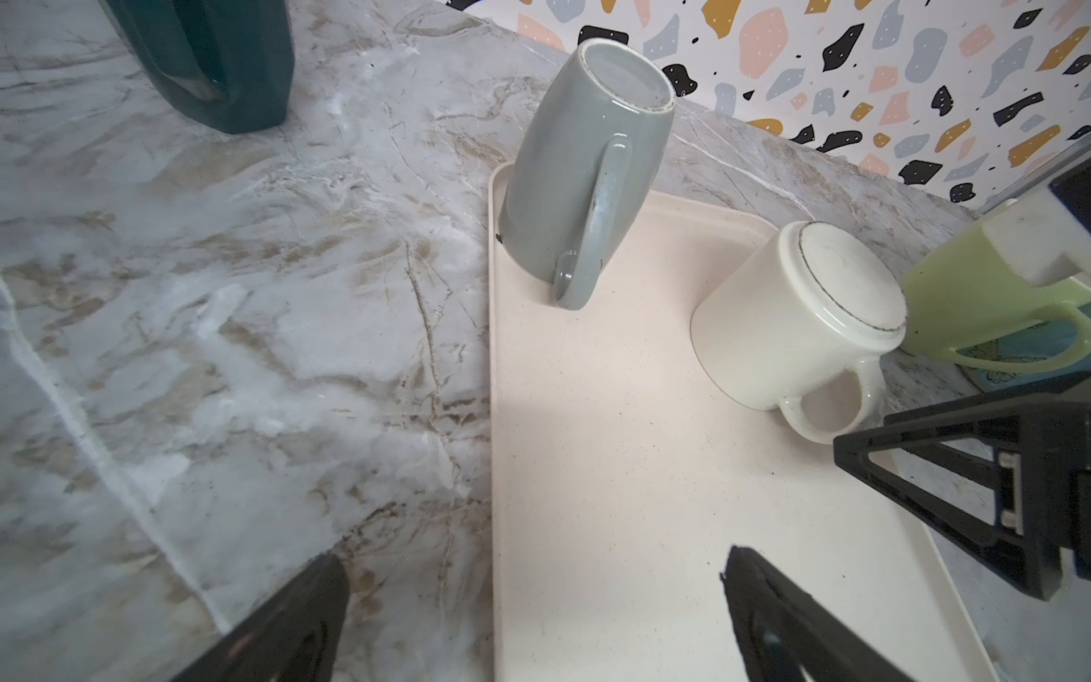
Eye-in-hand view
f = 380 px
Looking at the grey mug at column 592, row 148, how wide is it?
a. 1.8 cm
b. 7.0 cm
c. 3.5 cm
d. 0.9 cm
b. 7.0 cm
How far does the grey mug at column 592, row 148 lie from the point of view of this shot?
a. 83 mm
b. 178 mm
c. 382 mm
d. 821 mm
b. 178 mm
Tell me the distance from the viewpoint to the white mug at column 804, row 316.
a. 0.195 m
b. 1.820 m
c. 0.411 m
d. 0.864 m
a. 0.195 m
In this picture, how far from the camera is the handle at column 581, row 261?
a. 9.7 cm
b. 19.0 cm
b. 19.0 cm
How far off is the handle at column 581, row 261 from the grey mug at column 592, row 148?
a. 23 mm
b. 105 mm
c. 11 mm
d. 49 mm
d. 49 mm
